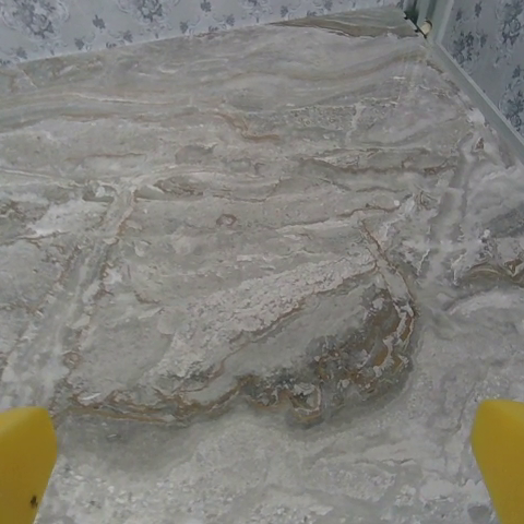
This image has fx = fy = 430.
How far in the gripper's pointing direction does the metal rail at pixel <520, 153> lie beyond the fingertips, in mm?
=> 267
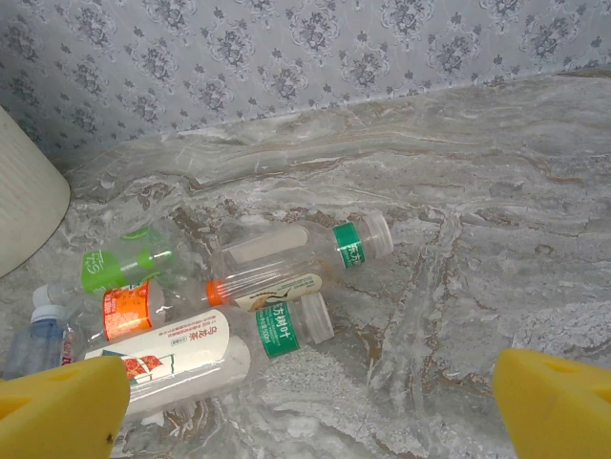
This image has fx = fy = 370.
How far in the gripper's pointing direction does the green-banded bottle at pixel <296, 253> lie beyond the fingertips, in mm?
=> 228
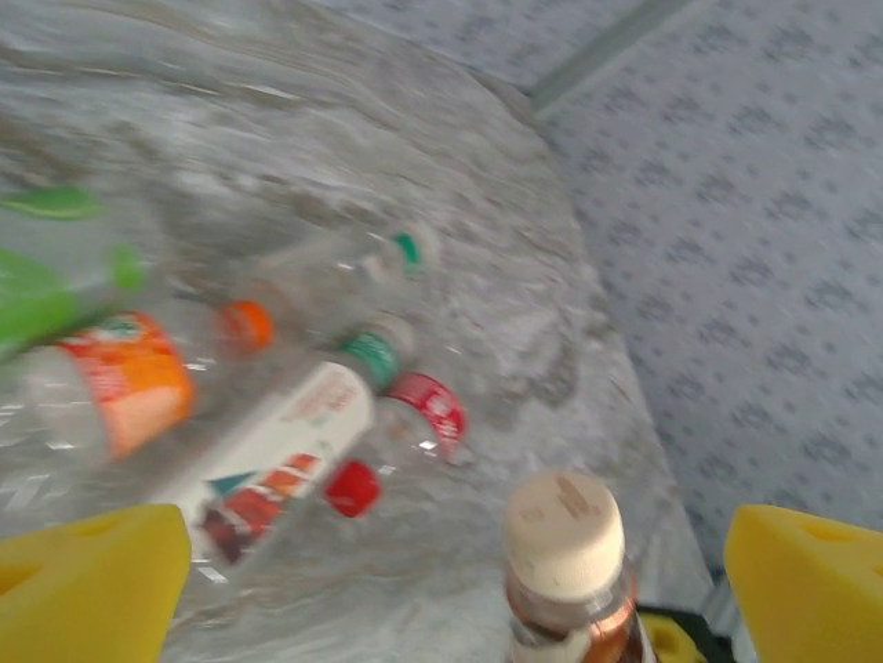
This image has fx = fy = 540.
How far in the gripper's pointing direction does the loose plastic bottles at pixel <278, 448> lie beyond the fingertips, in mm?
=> 136
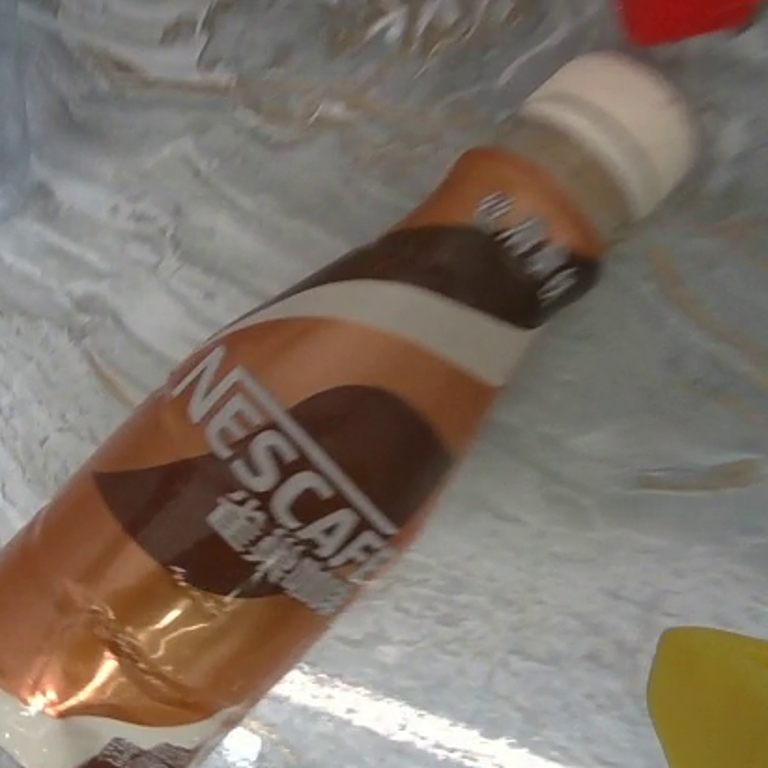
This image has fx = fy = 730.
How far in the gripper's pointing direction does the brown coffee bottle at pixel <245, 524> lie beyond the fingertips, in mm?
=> 28
